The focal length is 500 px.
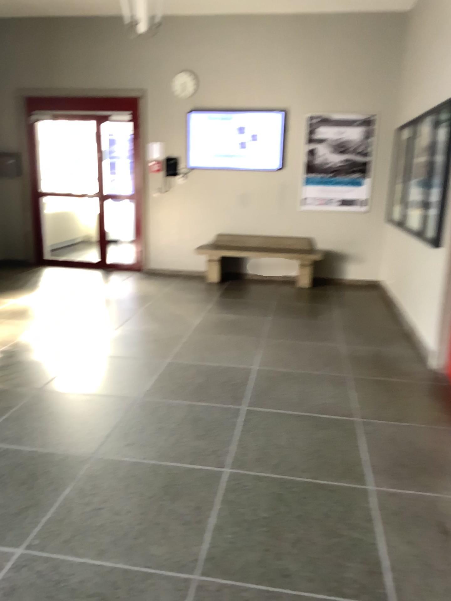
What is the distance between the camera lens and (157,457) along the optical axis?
251 cm

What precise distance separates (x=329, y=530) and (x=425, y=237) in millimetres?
3035

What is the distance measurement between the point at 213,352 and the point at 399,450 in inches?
67.8

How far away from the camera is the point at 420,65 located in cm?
488

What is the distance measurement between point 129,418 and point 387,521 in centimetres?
151

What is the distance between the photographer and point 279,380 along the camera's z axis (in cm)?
349

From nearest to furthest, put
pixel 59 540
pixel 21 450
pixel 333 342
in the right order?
pixel 59 540 < pixel 21 450 < pixel 333 342

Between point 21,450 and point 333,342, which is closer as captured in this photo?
point 21,450

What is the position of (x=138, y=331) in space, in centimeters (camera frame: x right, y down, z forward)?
(-79, 29, 445)

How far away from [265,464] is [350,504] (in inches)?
17.9

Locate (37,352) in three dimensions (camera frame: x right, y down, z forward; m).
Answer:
(-1.50, 0.42, 3.94)

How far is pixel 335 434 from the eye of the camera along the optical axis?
2783 mm

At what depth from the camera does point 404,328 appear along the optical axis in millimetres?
4727

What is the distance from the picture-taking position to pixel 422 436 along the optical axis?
277cm

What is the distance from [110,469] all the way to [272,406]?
111 centimetres

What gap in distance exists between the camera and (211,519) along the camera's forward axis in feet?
6.83

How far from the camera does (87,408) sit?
3021 mm

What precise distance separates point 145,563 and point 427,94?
4485 mm

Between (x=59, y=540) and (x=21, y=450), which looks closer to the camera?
(x=59, y=540)

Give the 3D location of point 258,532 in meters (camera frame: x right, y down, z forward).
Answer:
(0.13, 0.95, 2.01)

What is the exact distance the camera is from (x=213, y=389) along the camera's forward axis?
10.8 feet

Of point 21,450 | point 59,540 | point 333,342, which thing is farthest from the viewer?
point 333,342
